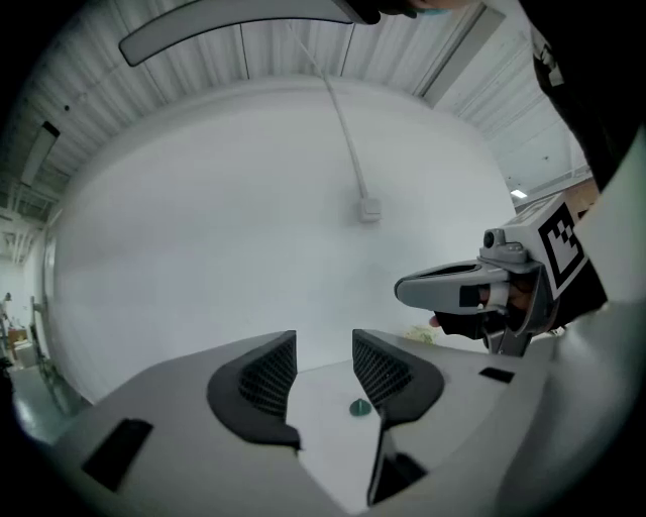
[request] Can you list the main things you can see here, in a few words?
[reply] Gripper fingers, another gripper with a square marker, small round object, wall, wall box, ceiling lights
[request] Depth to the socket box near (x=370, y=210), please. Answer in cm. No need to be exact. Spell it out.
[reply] fifty-six centimetres
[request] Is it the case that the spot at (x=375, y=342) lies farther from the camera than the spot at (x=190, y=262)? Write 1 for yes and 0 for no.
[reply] 0
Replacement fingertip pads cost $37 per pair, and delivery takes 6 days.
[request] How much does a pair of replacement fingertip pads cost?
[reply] $37 per pair
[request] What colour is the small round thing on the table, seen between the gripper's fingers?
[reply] The small round thing is green.
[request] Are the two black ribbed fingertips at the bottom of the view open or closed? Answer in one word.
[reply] Open
